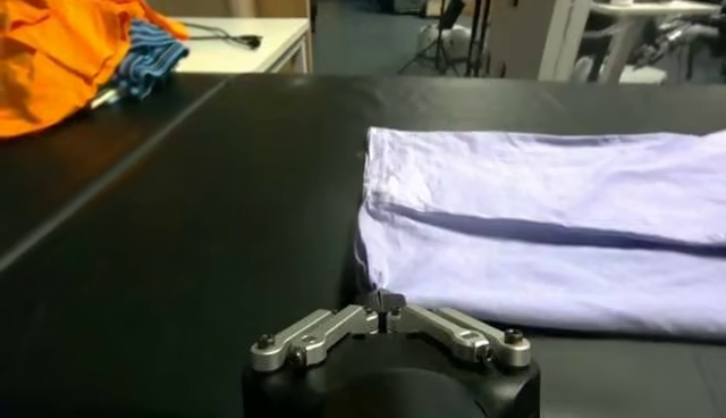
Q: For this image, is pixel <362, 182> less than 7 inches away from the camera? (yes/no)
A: no
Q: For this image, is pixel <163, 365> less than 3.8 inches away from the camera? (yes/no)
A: no
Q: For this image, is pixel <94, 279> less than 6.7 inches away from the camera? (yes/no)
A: no
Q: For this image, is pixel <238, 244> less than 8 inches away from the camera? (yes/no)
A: no
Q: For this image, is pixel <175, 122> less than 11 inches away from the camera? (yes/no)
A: no
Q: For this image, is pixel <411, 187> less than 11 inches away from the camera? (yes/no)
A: no
